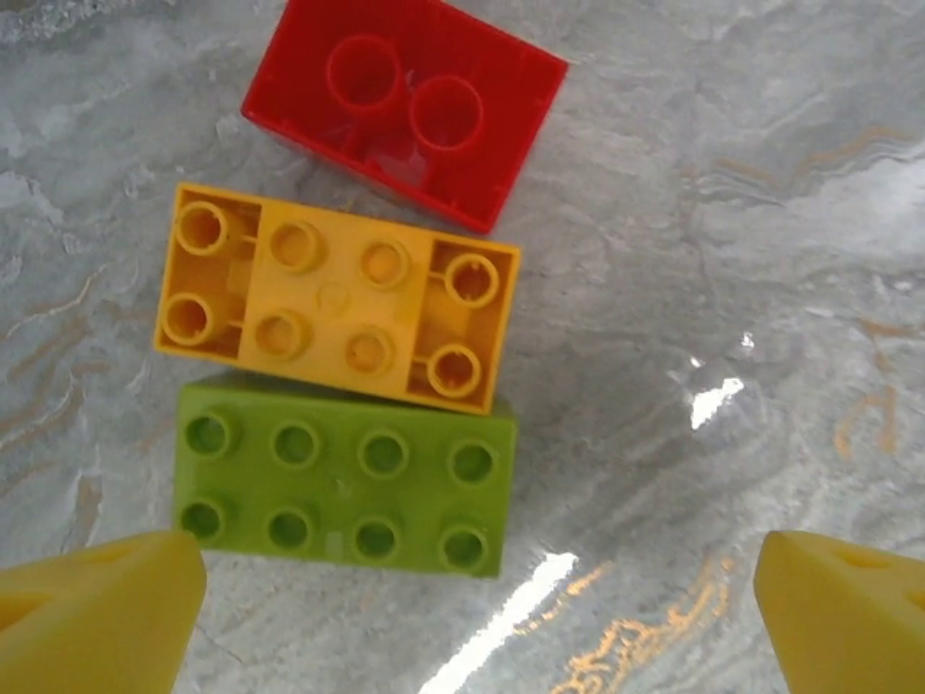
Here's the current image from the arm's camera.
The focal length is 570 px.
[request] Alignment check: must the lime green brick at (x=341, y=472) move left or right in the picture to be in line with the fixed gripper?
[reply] right
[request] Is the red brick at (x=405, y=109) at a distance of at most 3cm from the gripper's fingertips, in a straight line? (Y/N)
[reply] N
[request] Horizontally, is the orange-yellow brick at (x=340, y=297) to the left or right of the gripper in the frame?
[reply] left
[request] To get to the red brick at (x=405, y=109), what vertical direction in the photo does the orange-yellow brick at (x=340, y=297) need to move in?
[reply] up
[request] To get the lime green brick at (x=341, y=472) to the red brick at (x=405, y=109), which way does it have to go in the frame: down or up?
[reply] up
